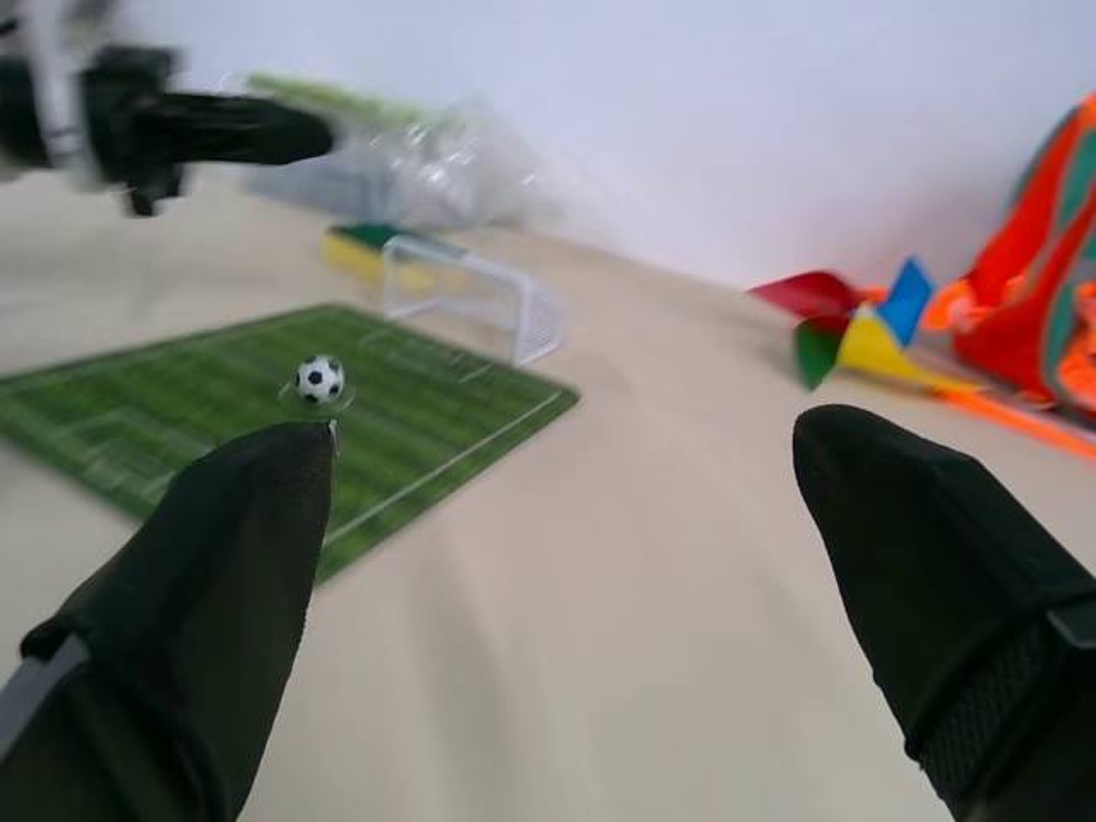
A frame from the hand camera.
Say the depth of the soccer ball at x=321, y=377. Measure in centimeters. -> It's roughly 33.6 cm from the lens.
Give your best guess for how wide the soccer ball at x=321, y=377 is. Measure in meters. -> It's about 0.024 m across.
